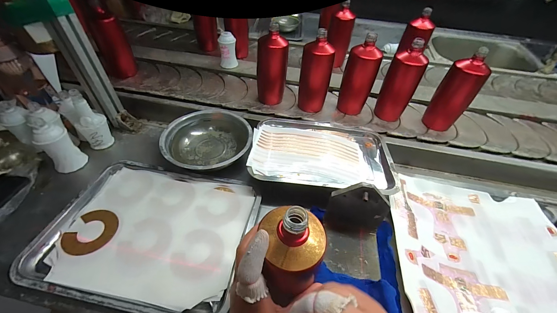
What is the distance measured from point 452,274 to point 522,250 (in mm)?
168

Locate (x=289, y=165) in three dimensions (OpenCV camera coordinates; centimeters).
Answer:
(2.3, 1.8, 49.2)

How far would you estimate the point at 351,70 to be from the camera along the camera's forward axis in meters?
0.627

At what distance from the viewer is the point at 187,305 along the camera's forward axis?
1.126ft

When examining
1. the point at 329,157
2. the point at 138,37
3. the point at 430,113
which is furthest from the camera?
the point at 138,37

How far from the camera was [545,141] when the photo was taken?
657mm

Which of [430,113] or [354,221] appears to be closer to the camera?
[354,221]

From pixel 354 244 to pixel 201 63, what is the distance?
75.1cm

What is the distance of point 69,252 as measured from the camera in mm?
392

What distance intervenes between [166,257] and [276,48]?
52.5cm

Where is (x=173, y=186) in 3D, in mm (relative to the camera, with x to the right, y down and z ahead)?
(-217, 61, 494)

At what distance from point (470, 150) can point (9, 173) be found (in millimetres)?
1045

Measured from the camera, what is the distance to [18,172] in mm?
496

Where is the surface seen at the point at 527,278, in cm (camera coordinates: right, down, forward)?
(42.7, 20.8, 40.8)

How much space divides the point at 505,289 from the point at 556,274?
109 mm

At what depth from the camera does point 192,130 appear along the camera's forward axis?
58.9 cm

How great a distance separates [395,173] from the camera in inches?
19.15

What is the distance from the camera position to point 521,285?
397 millimetres

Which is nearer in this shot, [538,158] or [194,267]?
[194,267]

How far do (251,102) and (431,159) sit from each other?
0.512 metres

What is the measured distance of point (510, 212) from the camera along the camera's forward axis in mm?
494

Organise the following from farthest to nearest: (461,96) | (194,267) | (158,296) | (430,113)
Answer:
(430,113)
(461,96)
(194,267)
(158,296)

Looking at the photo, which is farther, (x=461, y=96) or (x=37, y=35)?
(x=461, y=96)
